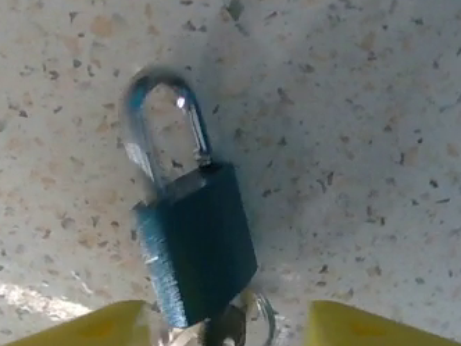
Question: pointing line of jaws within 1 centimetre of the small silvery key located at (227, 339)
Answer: No

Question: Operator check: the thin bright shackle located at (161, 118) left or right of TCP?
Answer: Left

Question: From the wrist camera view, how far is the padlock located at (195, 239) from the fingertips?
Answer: Roughly 2 centimetres

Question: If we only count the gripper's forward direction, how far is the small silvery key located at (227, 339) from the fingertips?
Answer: Roughly 2 centimetres

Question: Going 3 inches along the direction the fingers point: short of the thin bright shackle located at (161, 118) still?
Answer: No

